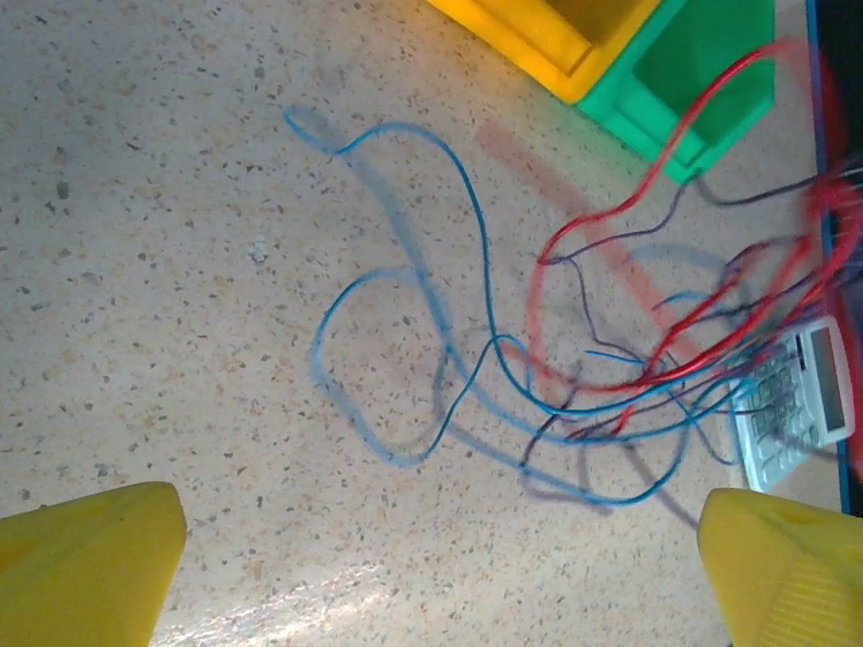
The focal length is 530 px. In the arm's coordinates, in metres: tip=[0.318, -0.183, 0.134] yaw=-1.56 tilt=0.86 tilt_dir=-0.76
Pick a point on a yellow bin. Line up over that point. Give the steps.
Yellow bin: pixel (564, 41)
Where the gripper would land: (225, 444)
Error right in the picture: about 0.138 m
Error up in the picture: about 0.188 m
Picture right, in the arm's axes = (cos(yaw), sin(yaw)) = (cos(-1.56), sin(-1.56)) = (0.011, -1.000)
Picture up, in the arm's axes = (-sin(yaw), cos(yaw)) = (1.000, 0.011)
Move = error right * picture right + error up * picture up = 0.138 * (0.011, -1.000) + 0.188 * (1.000, 0.011) = (0.190, -0.136) m
Goal = tip + move = (0.318, -0.183) + (0.190, -0.136) = (0.508, -0.319) m
Length of the move = sqrt(0.190^2 + (-0.136)^2) = 0.234 m
Lined up already (within 0.02 m)? 0.234 >= 0.02, so no
